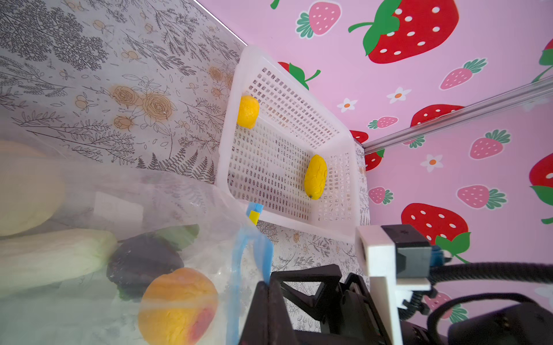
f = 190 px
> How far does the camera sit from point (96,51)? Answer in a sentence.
By my estimate, point (96,51) is 10.5 inches from the camera.
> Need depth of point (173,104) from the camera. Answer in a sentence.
Point (173,104) lies at roughly 12.6 inches from the camera.
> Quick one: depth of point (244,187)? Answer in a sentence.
The distance between the lens and point (244,187) is 15.0 inches.
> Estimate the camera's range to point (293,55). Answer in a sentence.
The camera is separated from point (293,55) by 20.2 inches.
